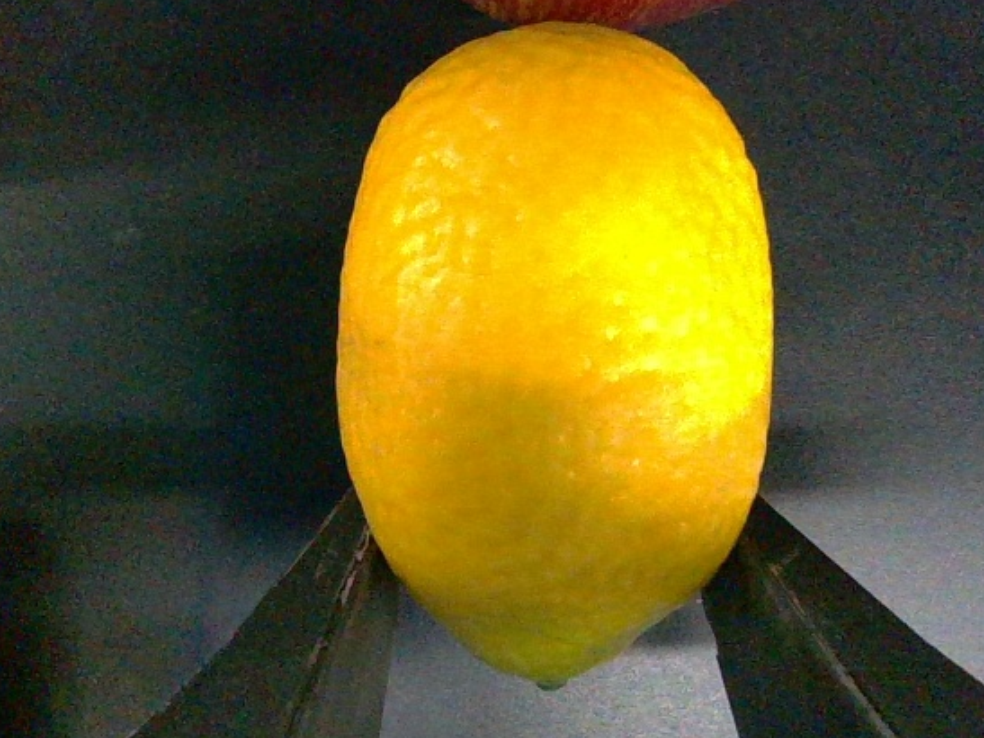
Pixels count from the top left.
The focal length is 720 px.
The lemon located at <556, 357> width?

about 4.7 cm

